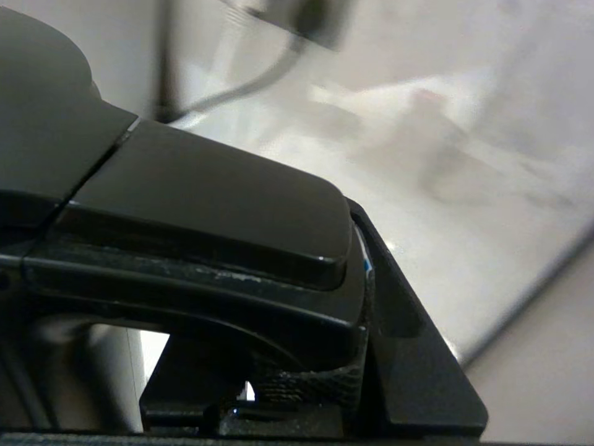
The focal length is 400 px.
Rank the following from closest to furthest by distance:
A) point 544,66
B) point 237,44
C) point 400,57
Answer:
point 544,66, point 400,57, point 237,44

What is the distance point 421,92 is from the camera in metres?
0.39

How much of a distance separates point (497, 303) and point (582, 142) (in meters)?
0.18

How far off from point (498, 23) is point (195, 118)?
0.41 meters

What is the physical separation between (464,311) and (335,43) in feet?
1.03

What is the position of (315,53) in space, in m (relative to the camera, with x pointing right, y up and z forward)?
(0.018, 0.180, 0.427)

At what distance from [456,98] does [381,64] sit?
7.8 centimetres

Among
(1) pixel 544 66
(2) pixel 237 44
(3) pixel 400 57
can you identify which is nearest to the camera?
(1) pixel 544 66

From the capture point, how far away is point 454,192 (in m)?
0.41

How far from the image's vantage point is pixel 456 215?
0.41 m

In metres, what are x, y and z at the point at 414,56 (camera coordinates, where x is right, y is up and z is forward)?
(0.104, 0.150, 0.370)

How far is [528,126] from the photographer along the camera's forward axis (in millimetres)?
347

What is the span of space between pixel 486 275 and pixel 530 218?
0.07 meters

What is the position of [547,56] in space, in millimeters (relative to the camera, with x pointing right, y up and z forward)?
(180, 121, 305)

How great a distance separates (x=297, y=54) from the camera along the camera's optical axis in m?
0.44

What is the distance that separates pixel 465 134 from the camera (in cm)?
37.9

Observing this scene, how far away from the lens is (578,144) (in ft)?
1.07

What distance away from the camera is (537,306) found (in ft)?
1.32

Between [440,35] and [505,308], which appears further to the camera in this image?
[505,308]

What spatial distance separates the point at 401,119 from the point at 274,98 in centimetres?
16.8

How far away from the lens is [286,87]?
0.48 meters

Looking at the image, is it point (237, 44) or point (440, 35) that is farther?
point (237, 44)

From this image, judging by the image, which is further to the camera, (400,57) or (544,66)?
(400,57)
